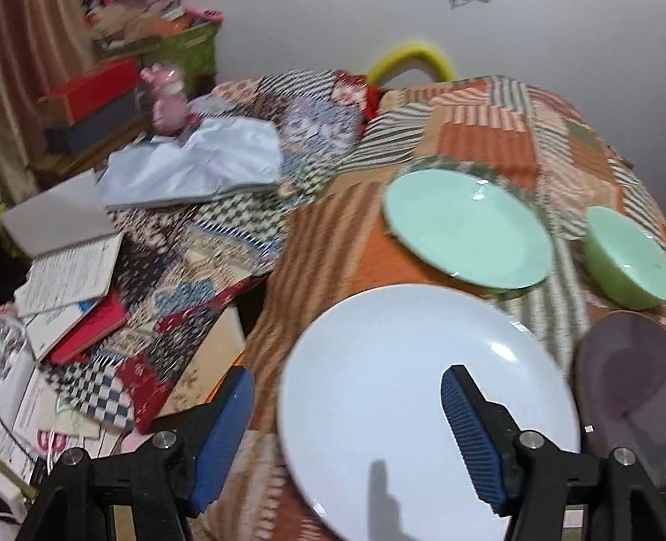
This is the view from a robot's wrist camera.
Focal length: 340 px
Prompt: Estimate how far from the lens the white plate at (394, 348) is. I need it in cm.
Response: About 22.2cm

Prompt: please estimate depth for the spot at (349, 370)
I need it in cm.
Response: About 20.4cm

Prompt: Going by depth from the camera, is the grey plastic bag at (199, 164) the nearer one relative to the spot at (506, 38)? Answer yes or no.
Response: Yes

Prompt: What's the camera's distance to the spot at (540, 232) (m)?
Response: About 0.323m

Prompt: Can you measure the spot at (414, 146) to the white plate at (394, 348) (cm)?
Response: About 37.1cm

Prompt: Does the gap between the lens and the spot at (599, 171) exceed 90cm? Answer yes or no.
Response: No

